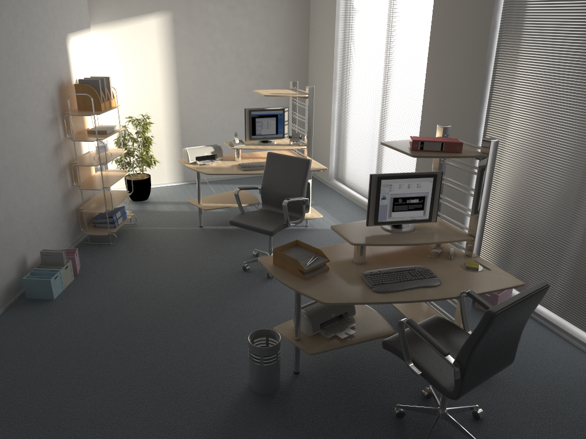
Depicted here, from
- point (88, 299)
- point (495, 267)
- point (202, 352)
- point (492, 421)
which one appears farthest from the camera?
point (88, 299)

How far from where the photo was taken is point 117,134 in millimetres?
6800

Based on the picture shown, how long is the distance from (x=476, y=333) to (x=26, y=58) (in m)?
4.21

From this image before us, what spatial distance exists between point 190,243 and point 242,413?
2635 millimetres

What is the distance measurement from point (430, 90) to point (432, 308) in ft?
7.37

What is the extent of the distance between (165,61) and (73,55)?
167 cm

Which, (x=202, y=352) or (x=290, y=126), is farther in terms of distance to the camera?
(x=290, y=126)

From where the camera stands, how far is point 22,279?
4452mm

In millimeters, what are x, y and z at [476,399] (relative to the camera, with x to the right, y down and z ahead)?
(1189, 1163, 3280)

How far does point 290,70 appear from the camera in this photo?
743 cm

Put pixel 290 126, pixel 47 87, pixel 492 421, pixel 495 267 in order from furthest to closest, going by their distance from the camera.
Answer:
pixel 290 126 > pixel 47 87 > pixel 495 267 > pixel 492 421

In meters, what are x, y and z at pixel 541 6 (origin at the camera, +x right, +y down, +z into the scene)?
(1.88, -1.61, 3.83)

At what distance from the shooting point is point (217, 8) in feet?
22.1

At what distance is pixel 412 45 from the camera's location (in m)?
5.30

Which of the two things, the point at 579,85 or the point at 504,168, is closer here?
the point at 579,85

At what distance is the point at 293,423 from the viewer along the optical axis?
3060mm

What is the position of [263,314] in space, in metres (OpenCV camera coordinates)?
(-0.24, 0.78, 4.18)

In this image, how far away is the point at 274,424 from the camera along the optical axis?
10.0 feet

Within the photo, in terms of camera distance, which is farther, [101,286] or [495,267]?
[101,286]

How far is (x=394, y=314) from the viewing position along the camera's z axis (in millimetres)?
4209

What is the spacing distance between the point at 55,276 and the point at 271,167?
2.16 m

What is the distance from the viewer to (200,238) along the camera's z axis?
5.58 m

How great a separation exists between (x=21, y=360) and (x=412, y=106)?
4311mm
